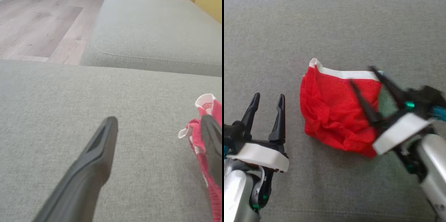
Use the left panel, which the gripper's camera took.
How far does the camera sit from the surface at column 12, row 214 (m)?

~0.181m

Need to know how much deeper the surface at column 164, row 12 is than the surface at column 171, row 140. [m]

~0.560m

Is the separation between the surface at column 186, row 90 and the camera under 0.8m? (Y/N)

Y

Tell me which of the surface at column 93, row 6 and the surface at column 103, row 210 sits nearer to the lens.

the surface at column 103, row 210

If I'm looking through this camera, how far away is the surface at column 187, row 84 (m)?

~0.353m

